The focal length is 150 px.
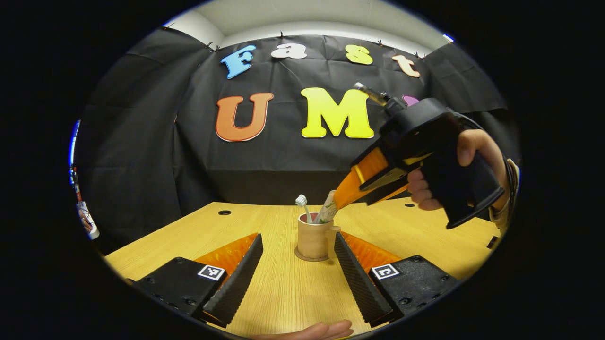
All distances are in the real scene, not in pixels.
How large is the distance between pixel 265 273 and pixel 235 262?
175mm

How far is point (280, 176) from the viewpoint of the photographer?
2.112 ft

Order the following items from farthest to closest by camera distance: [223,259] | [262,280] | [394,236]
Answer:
[394,236], [262,280], [223,259]

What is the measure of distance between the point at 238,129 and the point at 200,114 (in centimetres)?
24.0

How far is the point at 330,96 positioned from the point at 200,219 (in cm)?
80.6

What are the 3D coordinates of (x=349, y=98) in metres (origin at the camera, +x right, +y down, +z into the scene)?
(0.248, -0.416, 0.636)

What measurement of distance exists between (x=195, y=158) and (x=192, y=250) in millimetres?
510

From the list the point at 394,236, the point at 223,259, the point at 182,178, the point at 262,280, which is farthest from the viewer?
the point at 182,178

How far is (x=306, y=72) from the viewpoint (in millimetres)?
636

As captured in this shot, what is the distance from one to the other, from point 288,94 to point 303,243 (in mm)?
698

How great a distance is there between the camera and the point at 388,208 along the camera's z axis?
1.854 ft

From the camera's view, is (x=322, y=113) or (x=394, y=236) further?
(x=322, y=113)

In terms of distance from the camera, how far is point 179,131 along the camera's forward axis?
0.54 metres

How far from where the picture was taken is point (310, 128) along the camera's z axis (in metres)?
0.64

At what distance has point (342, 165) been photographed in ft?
2.13

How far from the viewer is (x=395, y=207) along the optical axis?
56.3cm

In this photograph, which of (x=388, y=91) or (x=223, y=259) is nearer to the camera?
(x=223, y=259)

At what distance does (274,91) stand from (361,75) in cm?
51.4

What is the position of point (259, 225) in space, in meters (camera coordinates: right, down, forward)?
(-0.124, 0.187, 0.435)

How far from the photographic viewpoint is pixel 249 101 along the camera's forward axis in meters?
0.63

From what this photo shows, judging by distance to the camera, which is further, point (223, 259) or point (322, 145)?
point (322, 145)

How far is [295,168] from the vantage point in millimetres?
642

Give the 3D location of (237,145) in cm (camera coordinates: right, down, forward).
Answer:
(-27.8, -13.8, 62.4)
